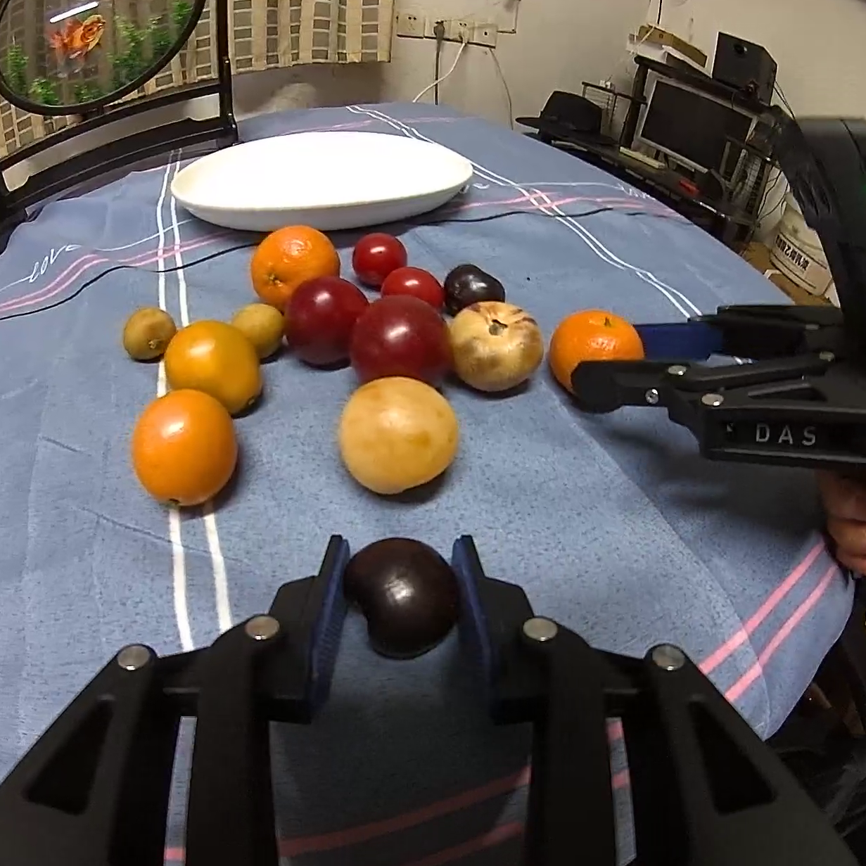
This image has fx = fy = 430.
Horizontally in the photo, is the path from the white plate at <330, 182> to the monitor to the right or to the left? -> right
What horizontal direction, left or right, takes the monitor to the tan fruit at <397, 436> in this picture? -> left
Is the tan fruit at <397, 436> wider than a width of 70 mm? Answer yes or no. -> no
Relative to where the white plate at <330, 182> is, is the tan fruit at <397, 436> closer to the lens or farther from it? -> closer
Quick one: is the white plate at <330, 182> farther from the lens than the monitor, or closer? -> closer
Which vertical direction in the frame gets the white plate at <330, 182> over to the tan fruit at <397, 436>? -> down
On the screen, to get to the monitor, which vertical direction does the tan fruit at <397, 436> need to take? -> up
